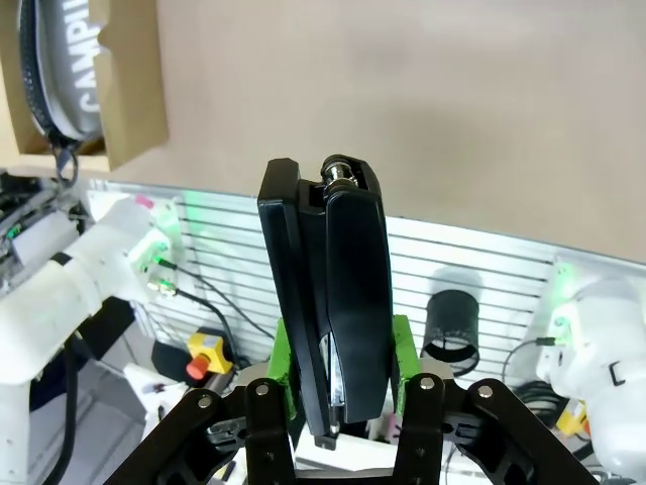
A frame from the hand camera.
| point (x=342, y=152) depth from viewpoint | 0.303 m |
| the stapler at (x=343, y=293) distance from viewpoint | 0.107 m |
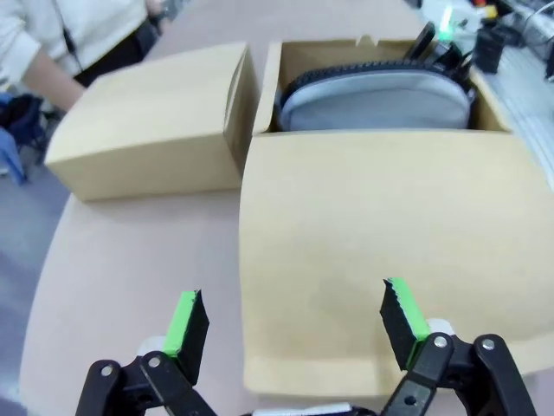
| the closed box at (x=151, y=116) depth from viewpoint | 0.294 m |
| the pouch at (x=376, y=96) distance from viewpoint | 0.290 m |
